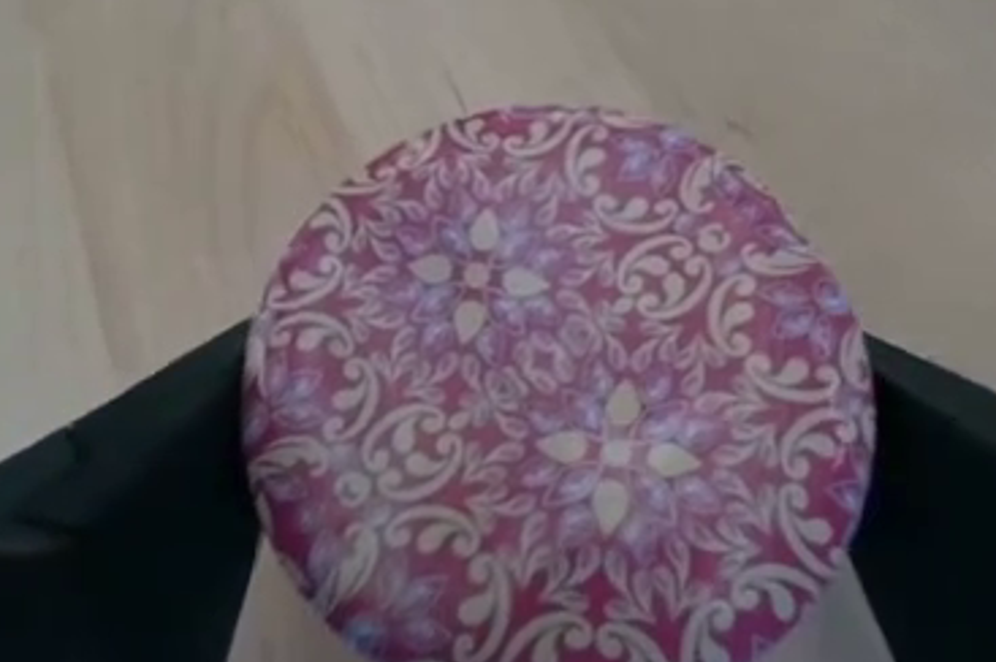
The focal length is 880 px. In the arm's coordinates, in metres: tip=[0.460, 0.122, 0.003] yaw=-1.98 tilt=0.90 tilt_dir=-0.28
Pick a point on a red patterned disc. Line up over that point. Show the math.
Red patterned disc: at (560, 416)
Going straight down, the gripper lands at: (554, 361)
Gap right in the picture ≈ 0.002 m
Gap up in the picture ≈ -0.014 m
Picture right, in the arm's axes = (cos(yaw), sin(yaw)) = (cos(-1.98), sin(-1.98)) = (-0.398, -0.917)
Picture up, in the arm's axes = (-sin(yaw), cos(yaw)) = (0.917, -0.398)
Move = gap right × picture right + gap up × picture up = 0.002 × (-0.398, -0.917) + (-0.014) × (0.917, -0.398) = (-0.014, 0.004) m
New position = tip + move = (0.460, 0.122) + (-0.014, 0.004) = (0.446, 0.126) m
Distance to move = √((-0.014)² + 0.004²) = 0.015 m
Lined up before the move (within 0.02 m)? 0.015 < 0.02, so yes
